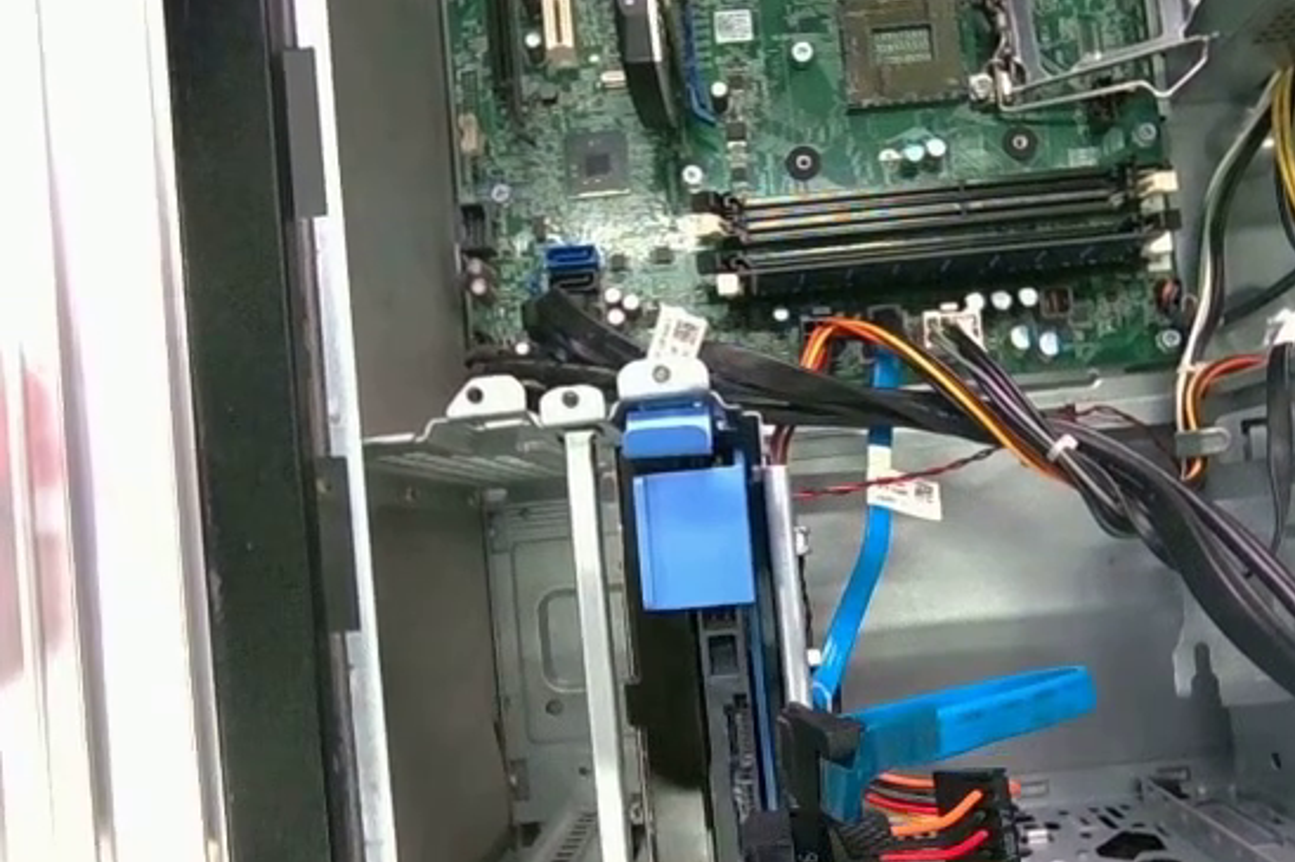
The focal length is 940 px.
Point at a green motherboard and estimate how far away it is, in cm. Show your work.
Position in the image: (828, 43)
Edge pixels: (457, 145), (1163, 145)
Span in pixels = 1163 − 457 = 706 px
Actual span ≈ 24.3 cm
Distance from the camera = focal length × actual span / span in pixels = 940 × 24.3 / 706 = 32.4 cm
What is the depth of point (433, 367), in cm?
26.7
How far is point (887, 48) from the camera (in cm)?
32.4
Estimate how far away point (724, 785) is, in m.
0.182
